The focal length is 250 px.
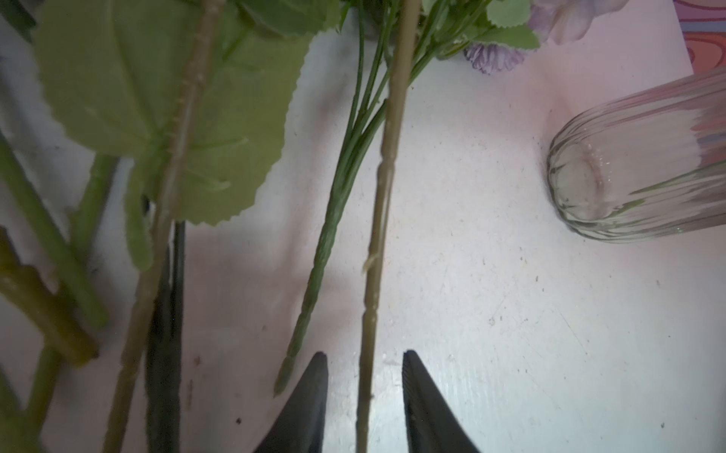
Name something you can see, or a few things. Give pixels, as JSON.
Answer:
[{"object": "glass vase", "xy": [636, 164]}]

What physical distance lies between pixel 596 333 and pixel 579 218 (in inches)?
3.65

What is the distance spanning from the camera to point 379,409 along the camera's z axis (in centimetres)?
12.7

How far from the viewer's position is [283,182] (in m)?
0.12

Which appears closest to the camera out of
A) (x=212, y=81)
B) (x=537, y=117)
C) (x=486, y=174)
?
(x=212, y=81)

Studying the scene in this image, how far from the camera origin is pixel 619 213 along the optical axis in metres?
0.18

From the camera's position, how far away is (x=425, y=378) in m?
0.08

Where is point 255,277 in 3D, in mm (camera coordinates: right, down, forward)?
(-49, 23, 112)

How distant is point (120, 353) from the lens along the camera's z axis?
0.09 metres

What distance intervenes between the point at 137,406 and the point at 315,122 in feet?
0.43

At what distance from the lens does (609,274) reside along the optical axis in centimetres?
23.0

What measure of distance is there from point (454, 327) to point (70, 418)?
0.544 feet

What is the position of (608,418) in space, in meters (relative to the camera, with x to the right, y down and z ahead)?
(0.190, 0.143, 0.198)

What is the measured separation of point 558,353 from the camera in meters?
0.19

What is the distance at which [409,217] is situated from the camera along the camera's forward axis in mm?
151

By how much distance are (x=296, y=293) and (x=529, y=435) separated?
17.5cm

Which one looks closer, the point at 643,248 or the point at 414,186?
the point at 414,186

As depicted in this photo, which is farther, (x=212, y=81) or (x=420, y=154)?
(x=420, y=154)
